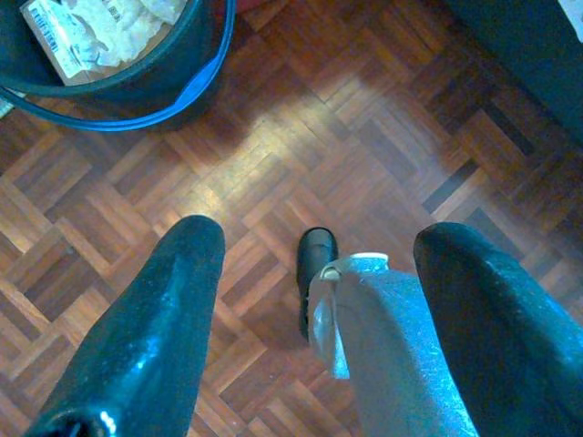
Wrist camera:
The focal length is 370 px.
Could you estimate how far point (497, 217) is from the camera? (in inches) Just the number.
25.2
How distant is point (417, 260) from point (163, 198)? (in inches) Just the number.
23.5
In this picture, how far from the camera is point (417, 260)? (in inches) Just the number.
4.0
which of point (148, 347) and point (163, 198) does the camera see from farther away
point (163, 198)
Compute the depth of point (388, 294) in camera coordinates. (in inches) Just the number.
7.5
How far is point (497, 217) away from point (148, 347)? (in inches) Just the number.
27.6
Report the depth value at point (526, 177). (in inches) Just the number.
25.2
